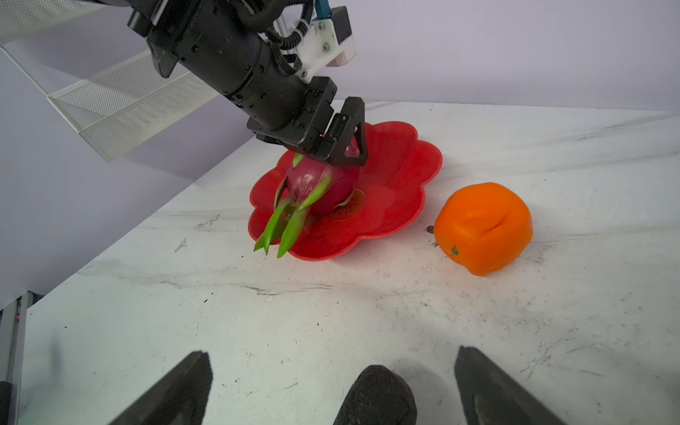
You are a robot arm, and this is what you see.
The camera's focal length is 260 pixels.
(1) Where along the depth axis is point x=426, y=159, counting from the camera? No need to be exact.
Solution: 0.32 m
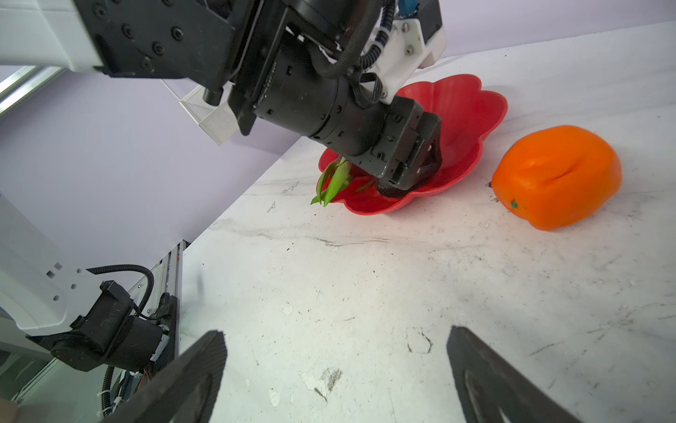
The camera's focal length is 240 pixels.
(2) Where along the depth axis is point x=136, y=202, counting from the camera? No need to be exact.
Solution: 0.59 m
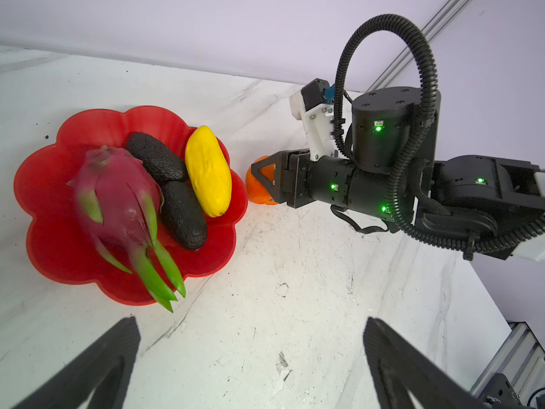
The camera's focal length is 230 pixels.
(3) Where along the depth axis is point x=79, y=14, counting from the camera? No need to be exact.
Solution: 0.34 m
